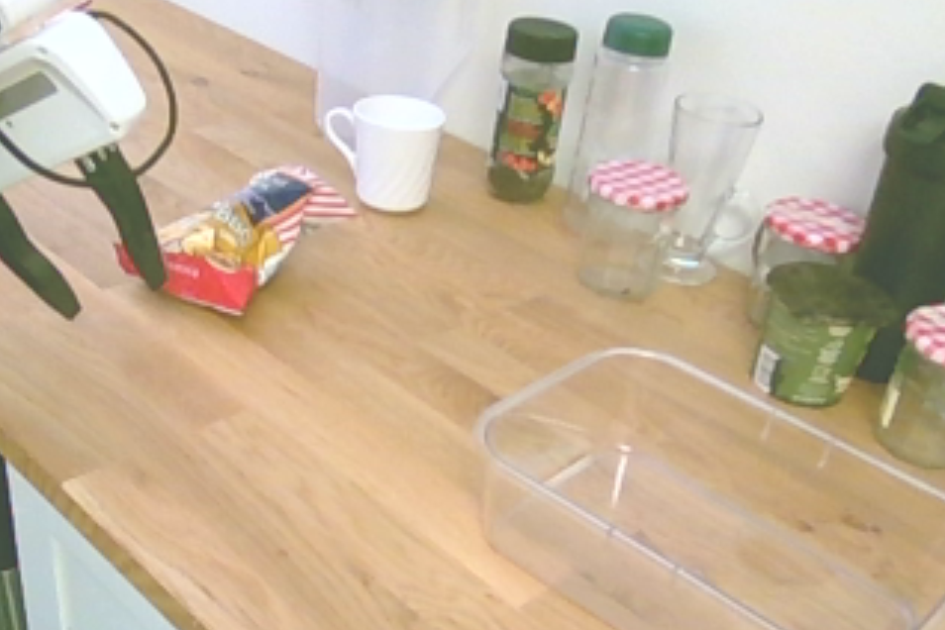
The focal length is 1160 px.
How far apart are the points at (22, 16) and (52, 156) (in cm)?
8.8
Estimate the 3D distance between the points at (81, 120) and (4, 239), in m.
0.135
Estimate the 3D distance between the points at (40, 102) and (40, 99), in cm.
0.2
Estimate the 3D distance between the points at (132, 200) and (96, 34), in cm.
10.4
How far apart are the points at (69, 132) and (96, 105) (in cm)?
3.2
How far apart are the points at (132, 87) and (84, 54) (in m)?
0.035
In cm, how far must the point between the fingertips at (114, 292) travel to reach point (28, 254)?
6.3
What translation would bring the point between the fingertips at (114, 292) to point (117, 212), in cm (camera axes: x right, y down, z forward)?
1.7, -4.0, -6.3
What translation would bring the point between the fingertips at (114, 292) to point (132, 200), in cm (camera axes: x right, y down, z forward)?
2.5, -5.0, -5.4
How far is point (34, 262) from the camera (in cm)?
79.6
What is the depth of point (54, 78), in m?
0.678
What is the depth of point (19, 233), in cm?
78.8
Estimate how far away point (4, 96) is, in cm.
70.3
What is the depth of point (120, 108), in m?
0.686
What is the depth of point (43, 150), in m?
0.716
